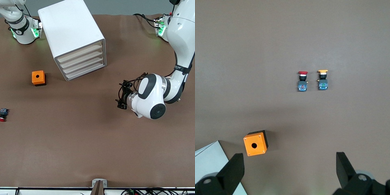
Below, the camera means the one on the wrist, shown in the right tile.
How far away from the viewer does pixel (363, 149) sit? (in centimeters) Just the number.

65.6

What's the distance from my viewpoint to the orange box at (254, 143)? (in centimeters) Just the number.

63.0

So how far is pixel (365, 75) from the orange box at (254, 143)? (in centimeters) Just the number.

52.3

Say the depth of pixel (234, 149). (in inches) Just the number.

27.3

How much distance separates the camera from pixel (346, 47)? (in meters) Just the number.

0.616

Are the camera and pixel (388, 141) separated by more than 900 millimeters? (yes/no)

no

